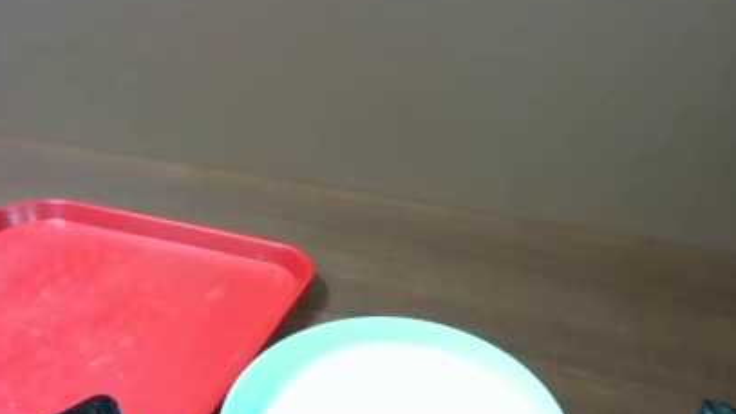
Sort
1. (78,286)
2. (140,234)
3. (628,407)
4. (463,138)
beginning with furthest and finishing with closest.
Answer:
1. (463,138)
2. (140,234)
3. (78,286)
4. (628,407)

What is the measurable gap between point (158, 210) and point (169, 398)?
27.1cm

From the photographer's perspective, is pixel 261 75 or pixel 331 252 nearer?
pixel 331 252

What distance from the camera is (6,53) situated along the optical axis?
702 millimetres

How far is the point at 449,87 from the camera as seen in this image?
578 millimetres

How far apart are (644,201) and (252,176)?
0.422 m

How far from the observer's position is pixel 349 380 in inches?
14.17

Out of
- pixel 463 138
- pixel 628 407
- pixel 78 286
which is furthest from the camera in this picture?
pixel 463 138

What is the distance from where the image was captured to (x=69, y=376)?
0.364 metres

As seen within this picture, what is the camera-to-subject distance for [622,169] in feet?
1.849

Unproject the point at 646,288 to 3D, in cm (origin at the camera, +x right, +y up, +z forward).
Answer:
(24.6, -7.2, 49.9)

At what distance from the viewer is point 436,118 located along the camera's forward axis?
0.594 meters

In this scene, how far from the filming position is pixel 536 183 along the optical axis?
593 millimetres

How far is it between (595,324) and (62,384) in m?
0.368

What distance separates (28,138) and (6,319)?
404 mm

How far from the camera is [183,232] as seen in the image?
51.5 centimetres

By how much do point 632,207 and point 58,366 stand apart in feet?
1.675

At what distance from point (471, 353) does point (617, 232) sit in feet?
0.983

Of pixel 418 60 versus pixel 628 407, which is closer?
pixel 628 407

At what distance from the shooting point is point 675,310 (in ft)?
1.536

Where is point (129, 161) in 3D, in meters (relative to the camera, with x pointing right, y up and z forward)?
(-0.273, 0.052, 0.694)

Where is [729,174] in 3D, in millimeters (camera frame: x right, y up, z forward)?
(347, 31, 538)

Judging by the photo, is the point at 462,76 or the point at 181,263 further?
the point at 462,76
